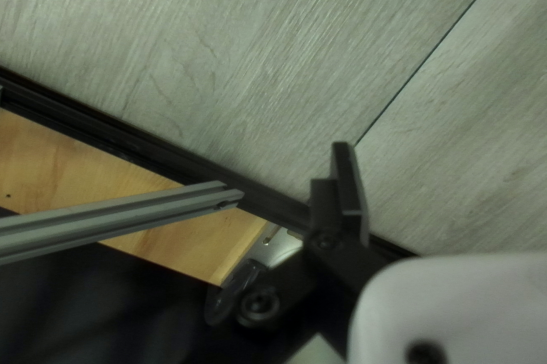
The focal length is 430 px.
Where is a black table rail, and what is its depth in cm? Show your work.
Pixel: (127, 151)
Endpoints: (112, 154), (126, 123)
Size in pixels = √((126 - 112)² + (154 - 123)²) = 34 px
Physical size ≈ 2.8 cm
Depth = focal length × physical size / size in pixels = 430 × 2.8 / 34 = 35.4 cm
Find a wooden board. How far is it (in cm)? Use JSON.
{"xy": [63, 158], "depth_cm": 37.5}
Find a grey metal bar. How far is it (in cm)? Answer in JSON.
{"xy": [79, 221], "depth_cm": 26.9}
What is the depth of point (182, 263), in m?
0.455
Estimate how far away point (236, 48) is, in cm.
31.4
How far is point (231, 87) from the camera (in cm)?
33.3
